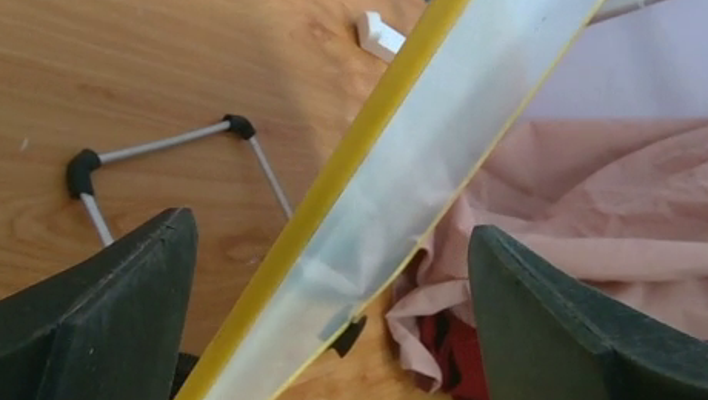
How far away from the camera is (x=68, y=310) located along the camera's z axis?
0.286 feet

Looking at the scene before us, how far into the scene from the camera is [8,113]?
277 millimetres

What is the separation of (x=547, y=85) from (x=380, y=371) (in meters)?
0.549

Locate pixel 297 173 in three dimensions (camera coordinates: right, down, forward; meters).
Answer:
(-0.041, -0.020, 0.485)

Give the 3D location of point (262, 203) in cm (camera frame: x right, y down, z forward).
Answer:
(-6.0, 0.2, 43.4)

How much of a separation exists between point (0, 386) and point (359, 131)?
0.303 feet

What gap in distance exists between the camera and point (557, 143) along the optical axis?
0.851 meters

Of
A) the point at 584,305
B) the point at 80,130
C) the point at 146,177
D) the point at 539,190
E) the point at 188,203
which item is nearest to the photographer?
the point at 584,305

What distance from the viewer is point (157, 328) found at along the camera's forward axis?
0.121 meters

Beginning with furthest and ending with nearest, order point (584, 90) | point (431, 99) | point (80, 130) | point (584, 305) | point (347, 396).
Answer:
point (584, 90)
point (347, 396)
point (80, 130)
point (431, 99)
point (584, 305)

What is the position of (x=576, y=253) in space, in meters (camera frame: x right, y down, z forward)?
(0.168, 0.039, 0.514)

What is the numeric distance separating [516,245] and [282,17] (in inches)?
17.38

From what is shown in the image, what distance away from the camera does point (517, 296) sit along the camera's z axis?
0.111 meters

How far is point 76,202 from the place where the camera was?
0.982 ft

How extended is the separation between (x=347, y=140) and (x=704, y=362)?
0.282ft

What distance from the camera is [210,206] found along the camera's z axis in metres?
0.385

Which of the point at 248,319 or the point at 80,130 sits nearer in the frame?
the point at 248,319

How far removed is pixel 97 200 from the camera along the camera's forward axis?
31.1 centimetres

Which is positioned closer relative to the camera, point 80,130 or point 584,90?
point 80,130

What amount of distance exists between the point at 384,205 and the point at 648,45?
30.45 inches

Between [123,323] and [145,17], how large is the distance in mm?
311

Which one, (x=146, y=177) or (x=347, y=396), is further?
(x=347, y=396)

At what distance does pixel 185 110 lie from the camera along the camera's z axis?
1.271ft
